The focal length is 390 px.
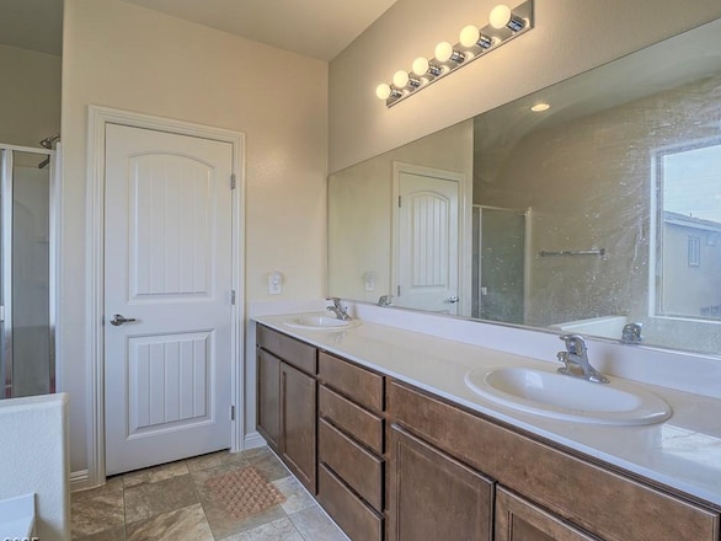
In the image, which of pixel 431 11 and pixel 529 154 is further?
pixel 431 11

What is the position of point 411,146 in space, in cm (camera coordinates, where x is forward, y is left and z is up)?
(211, -28, 67)

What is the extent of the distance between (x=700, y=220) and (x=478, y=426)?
33.5 inches

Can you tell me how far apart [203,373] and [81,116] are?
5.25 ft

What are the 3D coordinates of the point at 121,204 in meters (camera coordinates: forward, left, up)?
(2.17, 1.35, 0.37)

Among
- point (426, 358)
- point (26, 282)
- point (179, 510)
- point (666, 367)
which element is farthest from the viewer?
point (26, 282)

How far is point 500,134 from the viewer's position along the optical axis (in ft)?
5.38

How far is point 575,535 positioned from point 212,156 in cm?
246

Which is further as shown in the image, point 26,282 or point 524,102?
point 26,282

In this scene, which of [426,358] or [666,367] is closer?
[666,367]

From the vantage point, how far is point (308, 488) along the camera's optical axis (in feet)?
6.21

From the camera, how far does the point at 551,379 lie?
1244 millimetres

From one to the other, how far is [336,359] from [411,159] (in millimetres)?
1162

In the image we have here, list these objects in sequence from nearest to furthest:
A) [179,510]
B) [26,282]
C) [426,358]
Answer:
[426,358] → [179,510] → [26,282]

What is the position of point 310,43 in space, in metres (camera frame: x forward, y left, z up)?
(2.59, 0.34, 1.52)

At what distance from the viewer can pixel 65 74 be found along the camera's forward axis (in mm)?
2017

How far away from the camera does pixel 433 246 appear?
6.61 ft

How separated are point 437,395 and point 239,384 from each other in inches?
68.3

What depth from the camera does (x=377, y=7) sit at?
2206mm

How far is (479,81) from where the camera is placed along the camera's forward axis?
1692 millimetres

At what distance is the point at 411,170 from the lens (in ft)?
7.04

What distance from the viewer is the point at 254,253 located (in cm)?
257

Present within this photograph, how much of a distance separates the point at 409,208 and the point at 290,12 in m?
1.34
